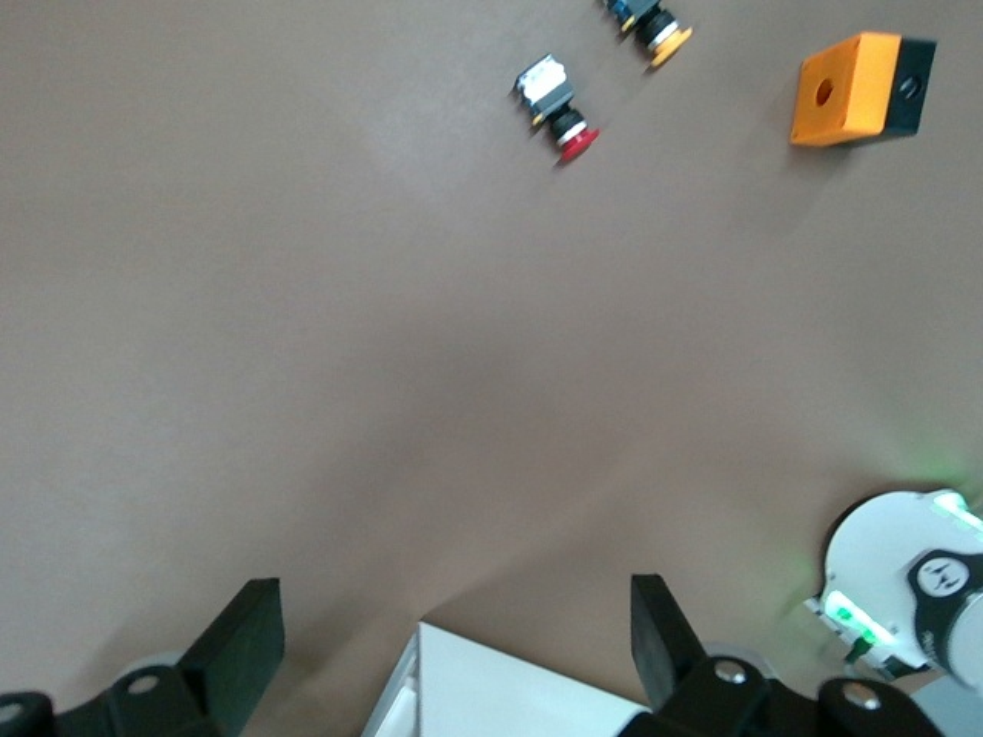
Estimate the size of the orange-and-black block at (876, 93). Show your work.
Physical span ≈ 9.9 cm
Endpoints: (799, 82), (923, 101)
Apparent span = sqrt((923 - 799)^2 + (101 - 82)^2) = 125 px
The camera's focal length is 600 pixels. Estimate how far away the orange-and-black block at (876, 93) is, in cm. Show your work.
Distance from the camera = focal length * physical span / apparent span = 600 * 9.9 / 125 = 47.5 cm
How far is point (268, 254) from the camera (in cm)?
51.4
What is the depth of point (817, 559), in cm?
65.2
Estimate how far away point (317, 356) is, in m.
0.539
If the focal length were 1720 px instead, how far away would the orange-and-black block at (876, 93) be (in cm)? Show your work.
Distance from the camera = focal length * physical span / apparent span = 1720 * 9.9 / 125 = 136.2 cm
